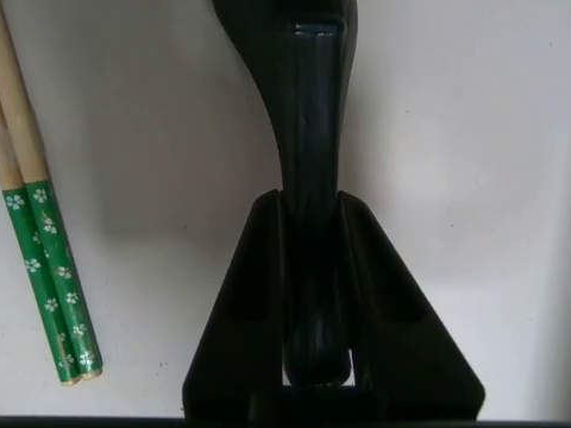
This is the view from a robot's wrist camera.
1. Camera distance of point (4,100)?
approximately 0.131 m
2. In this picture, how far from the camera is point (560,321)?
approximately 0.181 m
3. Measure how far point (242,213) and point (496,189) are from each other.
approximately 0.108 m
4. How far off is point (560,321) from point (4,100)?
approximately 0.246 m
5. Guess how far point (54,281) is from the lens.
approximately 0.140 m
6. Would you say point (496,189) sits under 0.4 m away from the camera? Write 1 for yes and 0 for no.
1
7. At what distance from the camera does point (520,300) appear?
approximately 0.178 m
